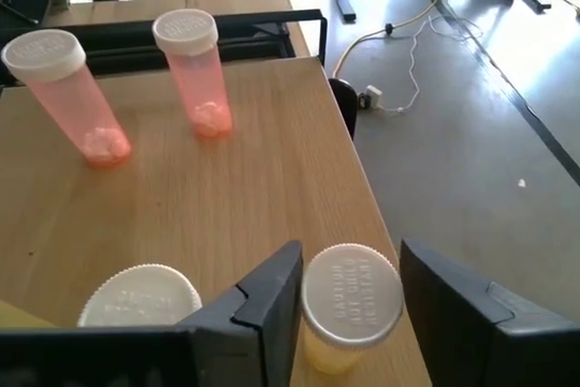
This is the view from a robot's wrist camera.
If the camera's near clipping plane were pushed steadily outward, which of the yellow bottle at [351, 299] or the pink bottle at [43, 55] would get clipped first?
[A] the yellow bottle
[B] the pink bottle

[A]

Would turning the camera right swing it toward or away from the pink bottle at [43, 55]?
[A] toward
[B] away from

[B]

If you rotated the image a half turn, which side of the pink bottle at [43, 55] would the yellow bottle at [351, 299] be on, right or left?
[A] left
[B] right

[A]

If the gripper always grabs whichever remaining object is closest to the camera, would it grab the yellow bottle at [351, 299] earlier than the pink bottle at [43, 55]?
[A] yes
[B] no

[A]

